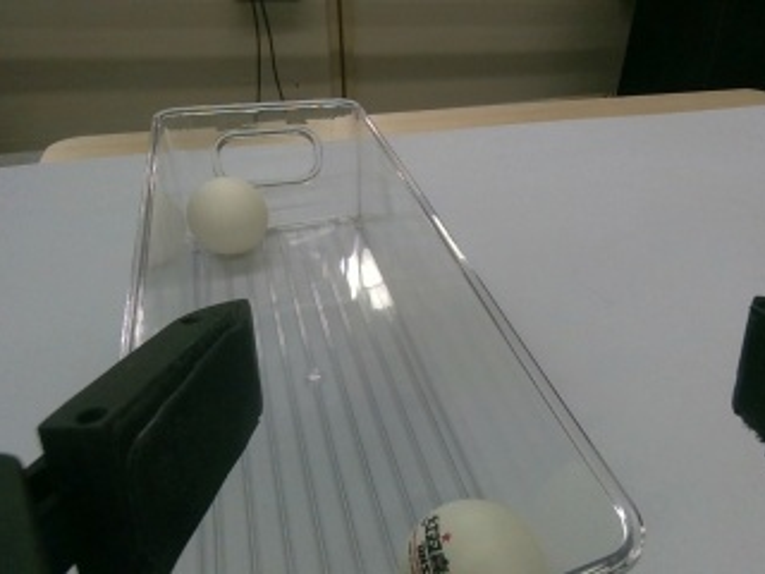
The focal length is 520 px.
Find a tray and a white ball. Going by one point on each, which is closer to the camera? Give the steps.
Tray: at (417, 419), depth ≈ 20.7 cm
White ball: at (228, 211), depth ≈ 26.1 cm
Compare the depths: 20.7 < 26.1
Closer to the camera: tray
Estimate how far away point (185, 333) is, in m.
0.076
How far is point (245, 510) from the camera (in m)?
0.174
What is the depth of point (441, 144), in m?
0.409
